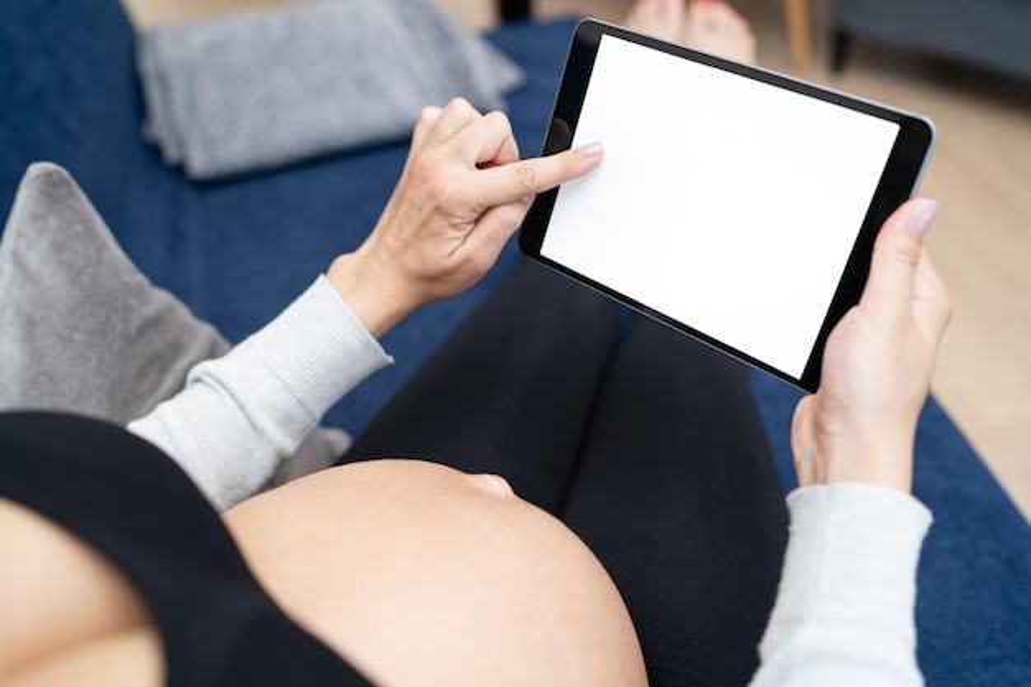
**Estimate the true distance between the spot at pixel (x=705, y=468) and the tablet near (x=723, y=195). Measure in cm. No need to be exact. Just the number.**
19

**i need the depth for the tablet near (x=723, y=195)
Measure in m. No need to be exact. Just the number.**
0.70

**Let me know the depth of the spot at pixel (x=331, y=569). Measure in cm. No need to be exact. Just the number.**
55

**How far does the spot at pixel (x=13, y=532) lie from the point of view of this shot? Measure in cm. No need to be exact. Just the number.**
52

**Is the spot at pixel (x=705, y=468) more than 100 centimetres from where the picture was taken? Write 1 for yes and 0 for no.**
0

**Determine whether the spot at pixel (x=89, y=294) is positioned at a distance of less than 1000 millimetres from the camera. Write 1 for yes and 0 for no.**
1

